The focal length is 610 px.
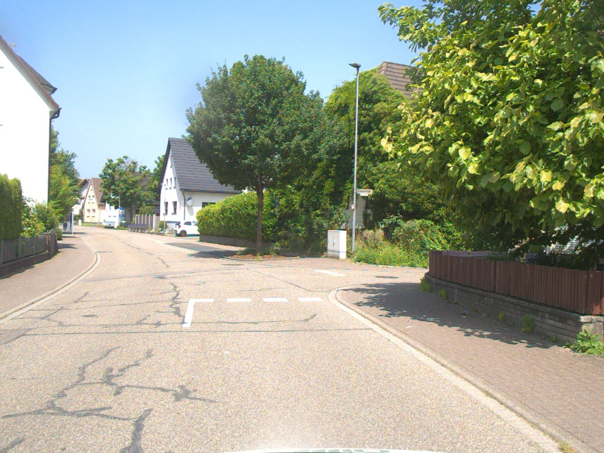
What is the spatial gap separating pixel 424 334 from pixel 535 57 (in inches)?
151

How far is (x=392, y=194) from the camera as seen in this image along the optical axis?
25.2m

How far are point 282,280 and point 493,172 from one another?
30.1 feet

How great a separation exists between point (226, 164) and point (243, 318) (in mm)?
16179

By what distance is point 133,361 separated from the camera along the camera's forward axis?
6.96 m

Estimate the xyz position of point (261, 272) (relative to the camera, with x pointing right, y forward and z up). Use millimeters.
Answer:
(-1279, 19132, -1374)

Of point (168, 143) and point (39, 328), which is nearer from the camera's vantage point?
point (39, 328)

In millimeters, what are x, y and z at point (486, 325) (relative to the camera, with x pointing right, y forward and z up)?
(2745, 9050, -1412)

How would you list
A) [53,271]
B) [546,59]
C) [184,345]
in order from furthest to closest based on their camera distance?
1. [53,271]
2. [546,59]
3. [184,345]

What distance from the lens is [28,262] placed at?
19602mm

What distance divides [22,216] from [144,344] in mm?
12507

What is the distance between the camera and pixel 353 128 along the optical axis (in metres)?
29.6

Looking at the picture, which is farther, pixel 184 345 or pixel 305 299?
pixel 305 299

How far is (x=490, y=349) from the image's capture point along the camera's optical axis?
24.3 feet

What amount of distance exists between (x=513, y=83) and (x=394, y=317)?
3.91 m

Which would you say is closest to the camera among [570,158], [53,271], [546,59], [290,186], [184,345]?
[570,158]

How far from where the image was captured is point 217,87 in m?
24.0

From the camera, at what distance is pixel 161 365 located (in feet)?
22.4

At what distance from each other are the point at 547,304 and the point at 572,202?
6.03 ft

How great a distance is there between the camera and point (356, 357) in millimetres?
7058

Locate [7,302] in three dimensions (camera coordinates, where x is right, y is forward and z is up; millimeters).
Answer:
(-5653, 11765, -1385)

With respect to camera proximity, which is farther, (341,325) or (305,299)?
(305,299)

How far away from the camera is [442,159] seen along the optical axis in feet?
29.9
